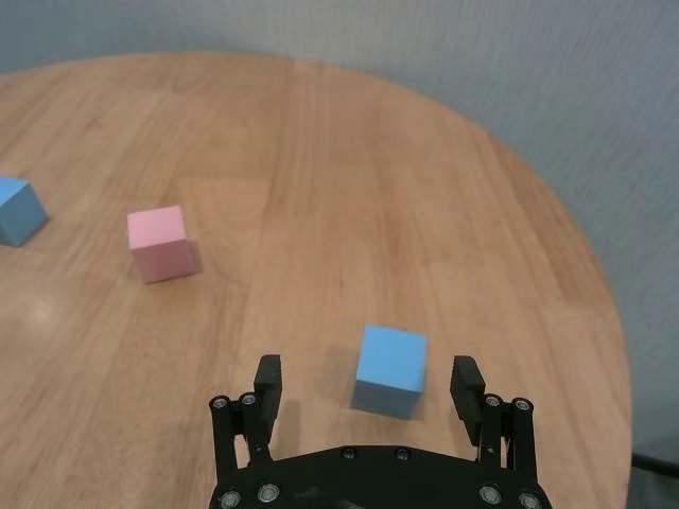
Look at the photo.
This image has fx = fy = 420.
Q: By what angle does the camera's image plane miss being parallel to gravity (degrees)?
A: 46
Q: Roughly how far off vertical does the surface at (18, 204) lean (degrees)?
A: 1
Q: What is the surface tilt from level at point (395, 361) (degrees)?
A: 1
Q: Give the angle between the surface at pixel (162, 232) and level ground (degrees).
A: 1
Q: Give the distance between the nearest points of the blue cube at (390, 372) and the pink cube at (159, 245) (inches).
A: 4.5
